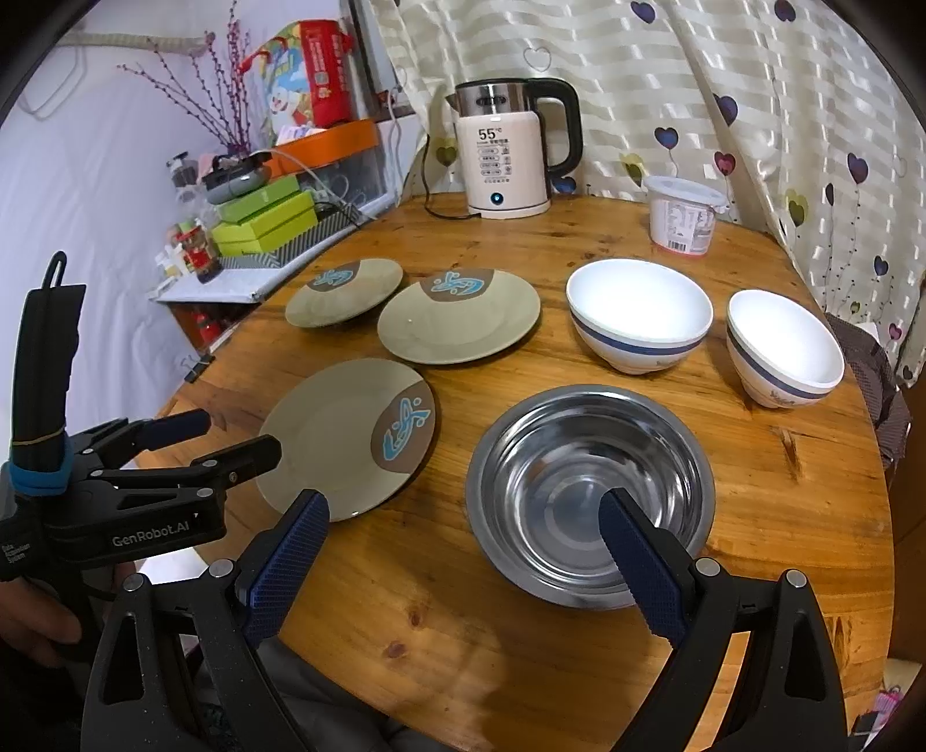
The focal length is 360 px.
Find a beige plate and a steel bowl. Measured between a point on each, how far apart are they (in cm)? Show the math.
Beige plate: at (458, 314), depth ≈ 33.2 cm
Steel bowl: at (544, 463), depth ≈ 20.9 cm
Gap in the image plane ≈ 12.9 cm
Depth gap = 33.2 - 20.9 = 12.3 cm
Total distance = √(gap in the image plane² + depth gap²) = √(12.9² + 12.3²) = 17.8 cm
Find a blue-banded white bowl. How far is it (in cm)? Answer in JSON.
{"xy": [641, 314], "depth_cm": 25.8}
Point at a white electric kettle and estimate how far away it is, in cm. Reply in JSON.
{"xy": [499, 126], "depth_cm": 41.4}
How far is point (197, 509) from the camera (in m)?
0.099
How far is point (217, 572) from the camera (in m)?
0.063
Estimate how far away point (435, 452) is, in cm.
23.9
